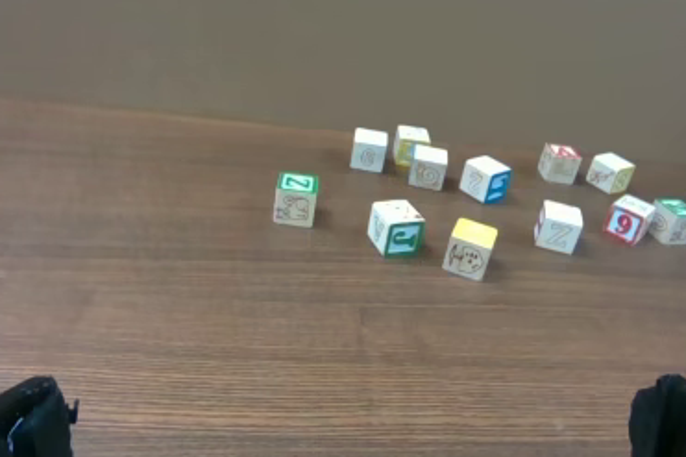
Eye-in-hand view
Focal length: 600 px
[request] After a 10 centimeters push forward along its pointing axis, is the end effector still shy of the plain cube at pixel [472, 241]? Return a boolean.
[reply] true
[request] If the hand keeps moving straight where it points, how far until the fingertips are level with the pale cube at pixel [294, 206]? [cm] Digits only.
[reply] 33.3
[request] For alignment with the plain cube at pixel [472, 241], is a rightward move of the end effector required? Return a boolean.
[reply] true
